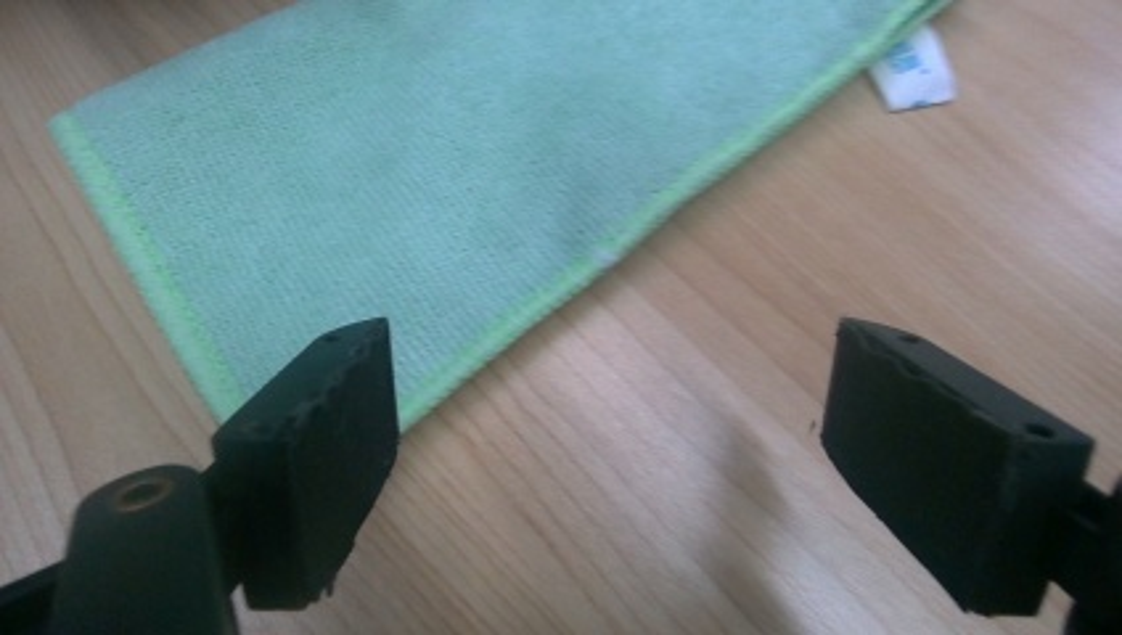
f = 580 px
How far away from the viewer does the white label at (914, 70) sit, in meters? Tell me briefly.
Looking through the camera, the white label at (914, 70) is about 0.167 m away.
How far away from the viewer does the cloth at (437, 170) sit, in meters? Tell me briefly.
Looking through the camera, the cloth at (437, 170) is about 0.146 m away.
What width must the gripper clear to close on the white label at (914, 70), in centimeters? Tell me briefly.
A gripper closing on the white label at (914, 70) needs an opening of about 2.3 cm.
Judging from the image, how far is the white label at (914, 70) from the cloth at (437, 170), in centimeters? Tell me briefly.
The distance from the white label at (914, 70) to the cloth at (437, 170) is 14.1 cm.
